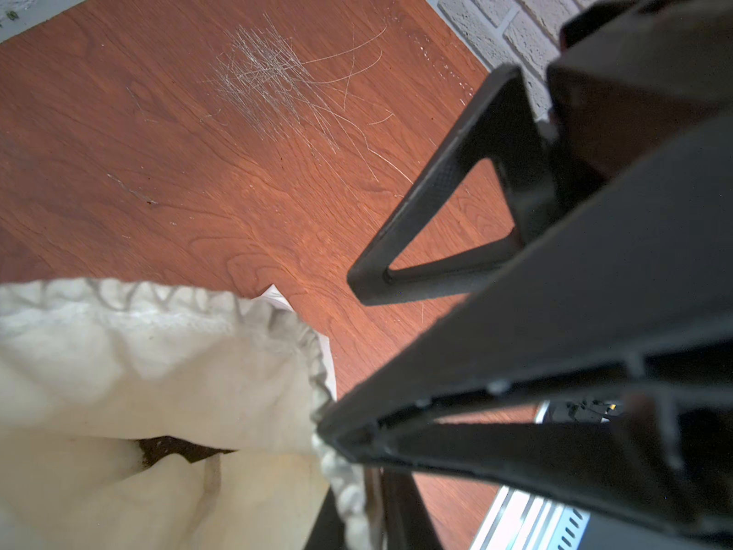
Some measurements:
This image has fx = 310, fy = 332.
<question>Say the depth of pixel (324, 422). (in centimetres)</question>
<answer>7.1 cm</answer>
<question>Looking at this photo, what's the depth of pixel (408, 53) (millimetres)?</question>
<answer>465 mm</answer>
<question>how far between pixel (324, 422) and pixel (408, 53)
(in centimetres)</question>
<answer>52.5 cm</answer>
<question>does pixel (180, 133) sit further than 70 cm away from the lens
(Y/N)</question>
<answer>N</answer>
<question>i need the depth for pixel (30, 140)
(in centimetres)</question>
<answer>32.0 cm</answer>
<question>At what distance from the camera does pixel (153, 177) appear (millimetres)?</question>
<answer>341 mm</answer>
